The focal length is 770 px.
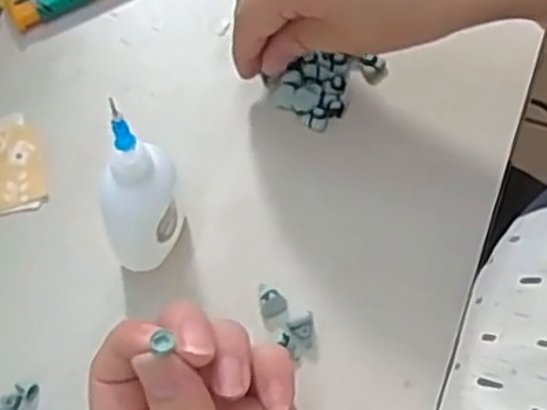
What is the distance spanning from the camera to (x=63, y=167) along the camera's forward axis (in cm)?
36.6

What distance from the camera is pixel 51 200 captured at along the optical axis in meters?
0.359

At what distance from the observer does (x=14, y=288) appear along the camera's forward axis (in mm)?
342

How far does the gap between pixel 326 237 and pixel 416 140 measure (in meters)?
0.070

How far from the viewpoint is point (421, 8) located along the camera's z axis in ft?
0.997

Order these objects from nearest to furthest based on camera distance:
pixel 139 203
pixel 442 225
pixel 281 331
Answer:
pixel 139 203
pixel 281 331
pixel 442 225

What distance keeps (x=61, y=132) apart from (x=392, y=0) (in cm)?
17.1

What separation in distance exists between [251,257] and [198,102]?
8.7cm

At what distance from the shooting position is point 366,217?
0.367 meters

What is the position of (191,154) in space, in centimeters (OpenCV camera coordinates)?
(-4.0, -2.4, 37.1)

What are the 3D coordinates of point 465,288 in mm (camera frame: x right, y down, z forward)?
(87, 38, 355)

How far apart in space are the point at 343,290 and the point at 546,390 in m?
0.128

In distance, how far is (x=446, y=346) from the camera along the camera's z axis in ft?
1.119

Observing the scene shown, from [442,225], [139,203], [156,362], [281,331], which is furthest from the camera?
[442,225]

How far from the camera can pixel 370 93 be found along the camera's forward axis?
0.387m

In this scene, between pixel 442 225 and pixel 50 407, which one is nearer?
pixel 50 407

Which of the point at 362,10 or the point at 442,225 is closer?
the point at 362,10

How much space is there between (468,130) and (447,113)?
13 mm

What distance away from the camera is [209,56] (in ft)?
1.296

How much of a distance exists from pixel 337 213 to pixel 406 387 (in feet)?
0.282

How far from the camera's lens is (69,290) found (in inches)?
13.48

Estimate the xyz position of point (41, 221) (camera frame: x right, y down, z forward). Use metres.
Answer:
(-0.108, 0.008, 0.355)
